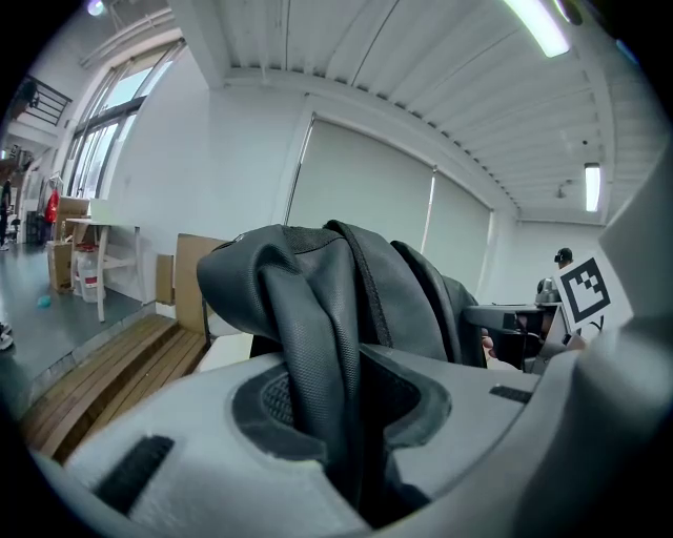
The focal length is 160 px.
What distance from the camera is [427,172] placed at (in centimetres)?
178.4

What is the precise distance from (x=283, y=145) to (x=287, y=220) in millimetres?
734

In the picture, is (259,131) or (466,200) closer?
(259,131)

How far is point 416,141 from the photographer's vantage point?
1.52 meters

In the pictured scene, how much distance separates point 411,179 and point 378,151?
549 mm

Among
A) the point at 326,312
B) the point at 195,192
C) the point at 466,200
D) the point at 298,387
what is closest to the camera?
the point at 298,387

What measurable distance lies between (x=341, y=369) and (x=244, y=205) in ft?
5.15

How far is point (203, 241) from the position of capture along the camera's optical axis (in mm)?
1174

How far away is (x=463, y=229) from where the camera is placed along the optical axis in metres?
2.09

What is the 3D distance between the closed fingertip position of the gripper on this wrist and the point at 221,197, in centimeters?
165.9

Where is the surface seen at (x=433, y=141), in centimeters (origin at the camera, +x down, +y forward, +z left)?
(-159.7, 147.6, -122.5)

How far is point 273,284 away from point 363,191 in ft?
6.01

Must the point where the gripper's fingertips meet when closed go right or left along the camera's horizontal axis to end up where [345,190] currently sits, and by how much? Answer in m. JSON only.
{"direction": "right", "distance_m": 0.098}

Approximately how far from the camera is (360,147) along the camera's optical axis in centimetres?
154.4

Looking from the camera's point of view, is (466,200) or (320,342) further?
(466,200)

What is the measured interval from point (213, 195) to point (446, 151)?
8.983 ft

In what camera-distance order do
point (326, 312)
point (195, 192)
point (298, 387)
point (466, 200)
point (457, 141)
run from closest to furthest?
1. point (298, 387)
2. point (326, 312)
3. point (195, 192)
4. point (457, 141)
5. point (466, 200)

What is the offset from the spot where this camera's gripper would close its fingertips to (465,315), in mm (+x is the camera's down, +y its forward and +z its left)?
(9, 62, -164)

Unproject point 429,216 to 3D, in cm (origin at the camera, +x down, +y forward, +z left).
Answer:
(-69.9, 190.1, -126.3)

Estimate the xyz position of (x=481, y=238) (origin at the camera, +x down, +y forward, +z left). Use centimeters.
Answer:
(-55.5, 224.1, -261.4)

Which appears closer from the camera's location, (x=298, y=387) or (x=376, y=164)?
(x=298, y=387)

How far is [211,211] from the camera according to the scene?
1.19 metres

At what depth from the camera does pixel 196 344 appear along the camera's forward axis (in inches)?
41.52

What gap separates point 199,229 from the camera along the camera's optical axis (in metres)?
1.18

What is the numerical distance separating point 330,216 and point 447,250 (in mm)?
1789

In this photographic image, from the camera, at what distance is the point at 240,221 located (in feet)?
4.17

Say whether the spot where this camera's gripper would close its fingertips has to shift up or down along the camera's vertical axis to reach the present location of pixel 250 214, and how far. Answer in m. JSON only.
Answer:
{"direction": "up", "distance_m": 0.538}
